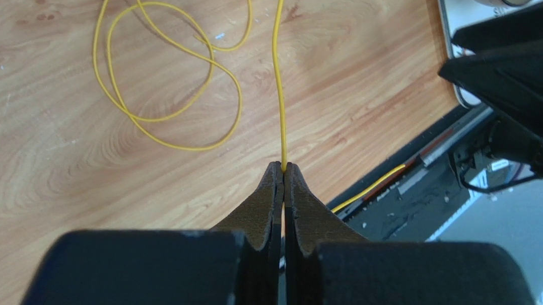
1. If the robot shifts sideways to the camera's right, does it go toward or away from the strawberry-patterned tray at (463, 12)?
toward
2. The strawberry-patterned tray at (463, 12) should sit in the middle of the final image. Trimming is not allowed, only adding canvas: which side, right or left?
right
